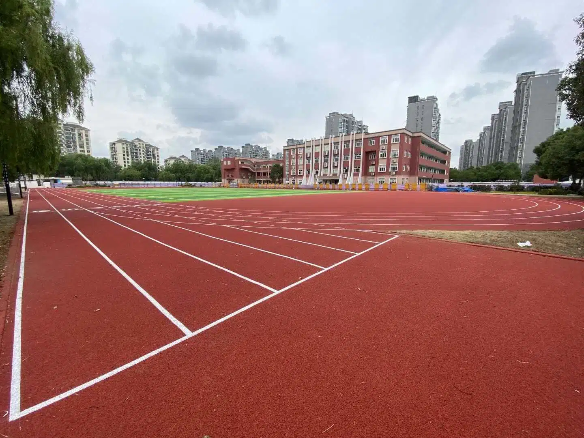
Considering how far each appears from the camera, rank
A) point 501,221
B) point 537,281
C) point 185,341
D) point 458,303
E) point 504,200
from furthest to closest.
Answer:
point 504,200 > point 501,221 > point 537,281 > point 458,303 > point 185,341

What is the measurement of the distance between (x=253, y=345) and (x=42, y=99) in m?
13.8

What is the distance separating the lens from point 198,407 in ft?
7.50

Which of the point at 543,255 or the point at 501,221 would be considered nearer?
the point at 543,255

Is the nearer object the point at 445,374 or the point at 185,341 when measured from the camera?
the point at 445,374

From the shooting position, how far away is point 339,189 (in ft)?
189

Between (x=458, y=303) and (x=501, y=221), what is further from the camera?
(x=501, y=221)

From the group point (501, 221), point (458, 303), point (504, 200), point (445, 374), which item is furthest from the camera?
point (504, 200)

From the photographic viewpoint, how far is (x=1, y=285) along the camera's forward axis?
4918mm

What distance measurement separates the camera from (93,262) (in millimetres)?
6277

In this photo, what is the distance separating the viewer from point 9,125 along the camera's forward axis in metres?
9.68

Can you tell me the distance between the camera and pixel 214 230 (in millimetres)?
9898

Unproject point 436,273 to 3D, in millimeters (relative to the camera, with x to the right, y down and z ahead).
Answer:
(3087, 1153, 5484)

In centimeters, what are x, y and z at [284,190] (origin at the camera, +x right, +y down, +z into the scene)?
(-141, -560, 5122)

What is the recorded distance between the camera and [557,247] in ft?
25.0

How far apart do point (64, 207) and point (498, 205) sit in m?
34.8

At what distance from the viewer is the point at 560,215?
50.4 feet

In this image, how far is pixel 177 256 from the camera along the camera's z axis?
6.72 m

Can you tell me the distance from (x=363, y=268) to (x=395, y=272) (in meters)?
0.66

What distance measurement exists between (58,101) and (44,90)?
0.50 metres

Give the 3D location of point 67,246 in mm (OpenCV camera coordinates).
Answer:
(-6756, 836, 7754)

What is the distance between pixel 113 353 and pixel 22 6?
13.1m

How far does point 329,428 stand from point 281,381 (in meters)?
0.65
